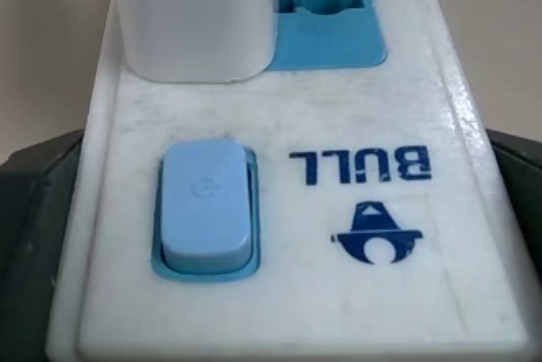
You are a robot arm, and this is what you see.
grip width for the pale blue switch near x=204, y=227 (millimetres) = 11
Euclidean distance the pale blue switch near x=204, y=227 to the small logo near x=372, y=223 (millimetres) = 20
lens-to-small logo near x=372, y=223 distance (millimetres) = 78
